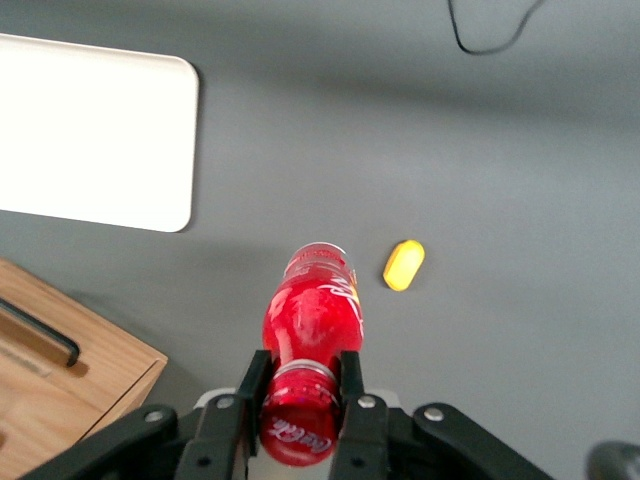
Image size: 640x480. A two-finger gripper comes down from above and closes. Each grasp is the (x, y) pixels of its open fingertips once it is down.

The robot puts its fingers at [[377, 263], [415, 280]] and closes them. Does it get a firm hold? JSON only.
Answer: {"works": true}

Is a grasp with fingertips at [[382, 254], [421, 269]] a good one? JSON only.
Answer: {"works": true}

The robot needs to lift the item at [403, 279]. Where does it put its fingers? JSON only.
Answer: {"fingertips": [[382, 252], [421, 271]]}

